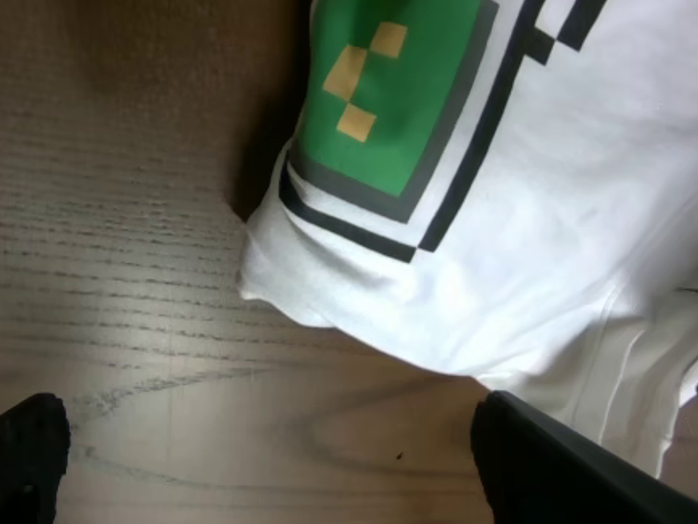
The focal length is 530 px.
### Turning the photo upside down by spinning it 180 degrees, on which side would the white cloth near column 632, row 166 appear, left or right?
left

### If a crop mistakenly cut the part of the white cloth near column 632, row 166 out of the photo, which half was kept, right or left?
left

